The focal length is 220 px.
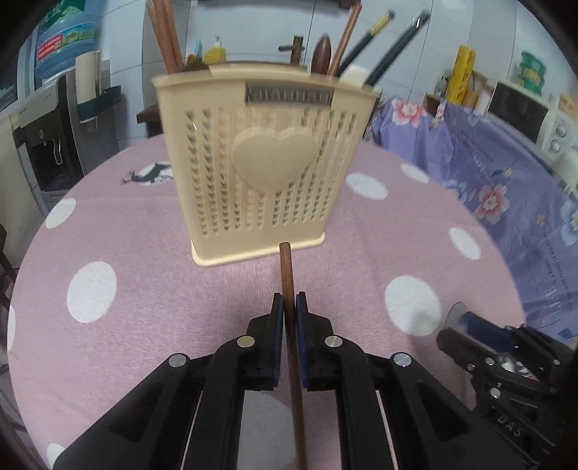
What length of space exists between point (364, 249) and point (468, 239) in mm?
224

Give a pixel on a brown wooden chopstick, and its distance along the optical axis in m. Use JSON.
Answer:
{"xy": [287, 275], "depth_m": 0.129}

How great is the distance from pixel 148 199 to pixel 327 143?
233 mm

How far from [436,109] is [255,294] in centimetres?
125.1

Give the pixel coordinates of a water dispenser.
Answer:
(54, 119)

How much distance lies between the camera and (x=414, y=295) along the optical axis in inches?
7.78

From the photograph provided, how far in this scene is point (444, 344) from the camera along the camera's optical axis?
118 millimetres

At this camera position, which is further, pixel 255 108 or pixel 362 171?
pixel 362 171

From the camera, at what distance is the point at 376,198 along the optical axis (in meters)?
0.305

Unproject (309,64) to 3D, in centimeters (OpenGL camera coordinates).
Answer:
(9.7, 85.5, -80.9)

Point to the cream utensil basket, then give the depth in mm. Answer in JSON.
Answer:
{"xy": [264, 163], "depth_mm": 133}

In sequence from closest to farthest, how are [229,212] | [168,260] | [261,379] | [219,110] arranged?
[261,379], [219,110], [229,212], [168,260]

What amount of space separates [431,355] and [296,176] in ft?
0.641

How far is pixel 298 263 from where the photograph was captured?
0.208 meters

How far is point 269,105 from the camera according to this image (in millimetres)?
105

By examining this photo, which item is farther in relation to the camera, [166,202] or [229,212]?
[166,202]

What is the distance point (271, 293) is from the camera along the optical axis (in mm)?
182

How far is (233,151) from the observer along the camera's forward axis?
12.0cm

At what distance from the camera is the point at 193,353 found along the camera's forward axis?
0.450 feet

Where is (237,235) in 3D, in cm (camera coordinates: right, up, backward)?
(-4.2, 0.6, -17.9)

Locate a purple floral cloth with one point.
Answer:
[506,174]
